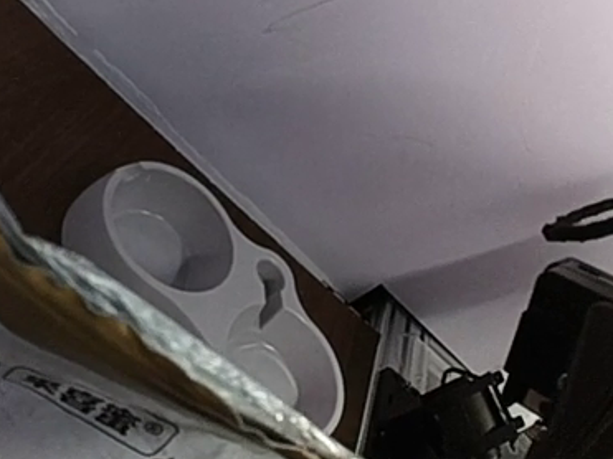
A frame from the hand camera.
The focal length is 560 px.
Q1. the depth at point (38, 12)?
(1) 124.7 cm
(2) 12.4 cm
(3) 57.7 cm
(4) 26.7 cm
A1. 3

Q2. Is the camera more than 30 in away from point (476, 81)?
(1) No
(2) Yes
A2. 1

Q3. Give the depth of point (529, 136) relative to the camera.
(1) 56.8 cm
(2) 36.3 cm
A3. 1

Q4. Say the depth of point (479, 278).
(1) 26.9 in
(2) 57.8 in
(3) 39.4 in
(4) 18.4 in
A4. 1

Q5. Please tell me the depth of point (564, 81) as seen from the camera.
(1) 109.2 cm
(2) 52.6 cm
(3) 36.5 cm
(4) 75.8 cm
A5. 2

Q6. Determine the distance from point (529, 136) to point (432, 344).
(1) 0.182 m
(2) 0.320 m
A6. 2

